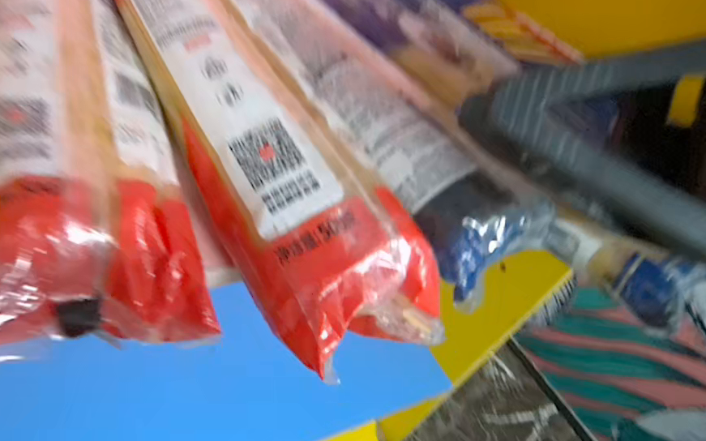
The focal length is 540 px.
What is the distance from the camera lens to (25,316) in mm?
137

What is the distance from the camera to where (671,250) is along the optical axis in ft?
0.59

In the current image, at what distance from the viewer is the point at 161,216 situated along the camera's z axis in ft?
0.56

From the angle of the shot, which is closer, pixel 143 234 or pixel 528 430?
pixel 143 234

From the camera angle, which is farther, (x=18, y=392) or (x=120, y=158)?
(x=18, y=392)

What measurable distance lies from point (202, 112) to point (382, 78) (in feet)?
0.35

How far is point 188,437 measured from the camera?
42.7 centimetres

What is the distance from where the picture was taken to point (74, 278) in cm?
14.6

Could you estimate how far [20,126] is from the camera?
0.16 meters

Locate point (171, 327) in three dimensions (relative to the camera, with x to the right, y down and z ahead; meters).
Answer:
(-0.057, 0.031, 0.165)

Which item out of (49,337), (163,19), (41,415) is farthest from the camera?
(41,415)

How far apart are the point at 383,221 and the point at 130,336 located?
0.309 ft

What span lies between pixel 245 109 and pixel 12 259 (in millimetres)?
108

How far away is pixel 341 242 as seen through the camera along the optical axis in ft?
0.63

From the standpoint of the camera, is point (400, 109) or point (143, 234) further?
point (400, 109)

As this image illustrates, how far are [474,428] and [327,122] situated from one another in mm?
602

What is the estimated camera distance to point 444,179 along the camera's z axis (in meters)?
0.25

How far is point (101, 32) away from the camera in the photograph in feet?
0.72

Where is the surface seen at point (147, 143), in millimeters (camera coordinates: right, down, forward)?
(-76, -27, 190)

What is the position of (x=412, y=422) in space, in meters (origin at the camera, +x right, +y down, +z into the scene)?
(0.053, 0.198, 0.632)

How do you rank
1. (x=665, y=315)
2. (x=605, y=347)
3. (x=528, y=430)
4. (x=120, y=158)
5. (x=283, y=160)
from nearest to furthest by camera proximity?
(x=120, y=158), (x=283, y=160), (x=665, y=315), (x=528, y=430), (x=605, y=347)

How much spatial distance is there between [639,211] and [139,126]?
0.16 metres
